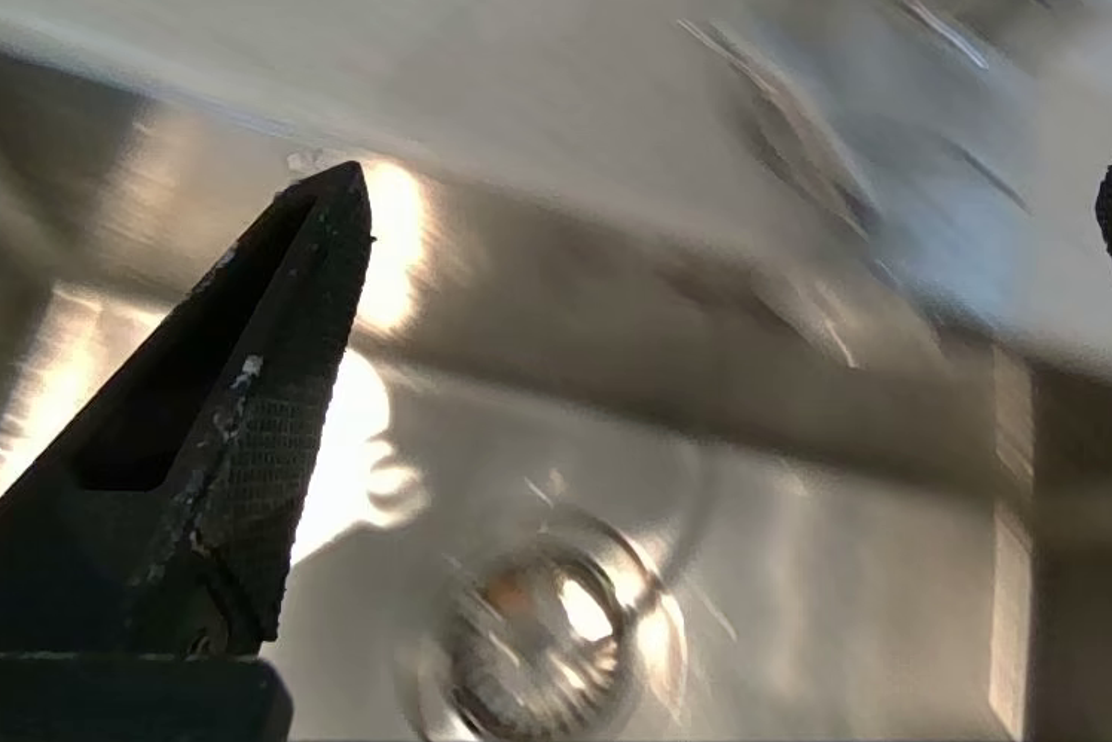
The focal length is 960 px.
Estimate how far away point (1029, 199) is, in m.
0.334
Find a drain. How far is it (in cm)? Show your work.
Position in the image: (532, 638)
Opposite edges: (440, 642), (628, 642)
Apparent size = 628 − 440 = 188 px
Real size ≈ 8.3 cm
Distance from the camera = focal length × real size ÷ apparent size = 960 × 8.3 ÷ 188 = 42.4 cm
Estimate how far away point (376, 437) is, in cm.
42.8
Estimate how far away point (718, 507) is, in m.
0.462
